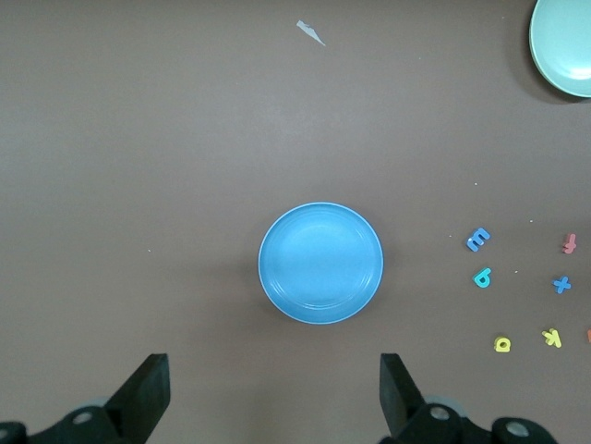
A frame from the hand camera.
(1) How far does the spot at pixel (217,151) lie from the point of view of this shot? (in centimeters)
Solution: 56.7
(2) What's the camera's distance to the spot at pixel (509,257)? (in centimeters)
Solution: 59.1
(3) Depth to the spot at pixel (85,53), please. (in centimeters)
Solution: 54.6
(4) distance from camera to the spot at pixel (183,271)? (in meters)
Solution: 0.591
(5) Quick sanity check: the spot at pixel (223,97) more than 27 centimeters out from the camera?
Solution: Yes.
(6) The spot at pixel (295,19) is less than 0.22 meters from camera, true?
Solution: No.
